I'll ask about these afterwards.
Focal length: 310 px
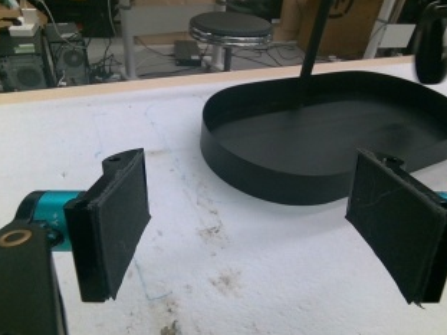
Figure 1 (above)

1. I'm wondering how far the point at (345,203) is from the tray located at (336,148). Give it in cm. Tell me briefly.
Straight line: 7.9 centimetres.
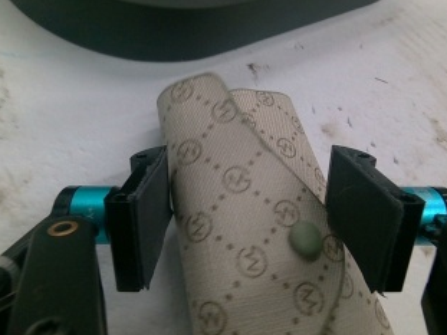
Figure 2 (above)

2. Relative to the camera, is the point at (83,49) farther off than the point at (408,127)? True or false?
false
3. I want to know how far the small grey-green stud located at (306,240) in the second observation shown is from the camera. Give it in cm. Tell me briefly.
Roughly 8.8 centimetres.
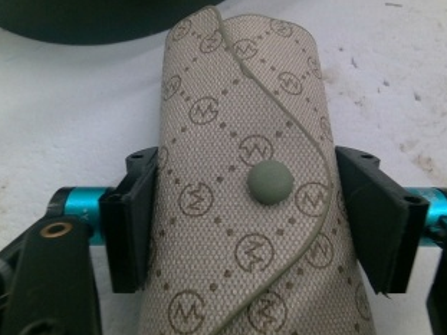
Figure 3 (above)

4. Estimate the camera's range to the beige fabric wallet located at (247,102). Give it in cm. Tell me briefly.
Depth: 8.8 centimetres.
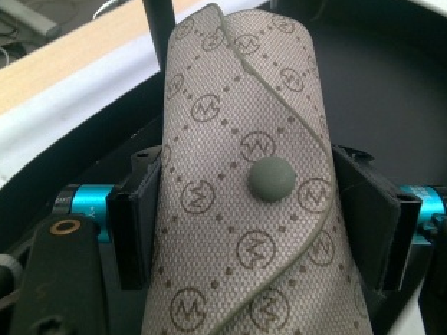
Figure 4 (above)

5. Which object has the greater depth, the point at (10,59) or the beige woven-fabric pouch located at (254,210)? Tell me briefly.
The point at (10,59) is farther.
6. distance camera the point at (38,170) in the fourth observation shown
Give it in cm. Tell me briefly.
It's about 14.9 centimetres away.
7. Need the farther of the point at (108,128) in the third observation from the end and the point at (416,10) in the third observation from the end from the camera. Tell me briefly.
The point at (416,10) in the third observation from the end is further.
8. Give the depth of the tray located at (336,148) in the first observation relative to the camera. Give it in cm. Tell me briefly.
Somewhere near 30.7 centimetres.
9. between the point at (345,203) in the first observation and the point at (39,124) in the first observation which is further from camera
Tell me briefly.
The point at (39,124) in the first observation is farther.
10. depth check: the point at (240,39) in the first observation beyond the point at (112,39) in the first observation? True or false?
false
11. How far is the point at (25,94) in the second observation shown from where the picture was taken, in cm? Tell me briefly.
Depth: 12.4 centimetres.
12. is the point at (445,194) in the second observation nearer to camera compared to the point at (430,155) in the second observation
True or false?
true
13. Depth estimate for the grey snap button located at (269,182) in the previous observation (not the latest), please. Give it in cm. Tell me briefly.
I'd say 7.4 centimetres.
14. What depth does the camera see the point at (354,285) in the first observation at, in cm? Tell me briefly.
18.8 centimetres, roughly.
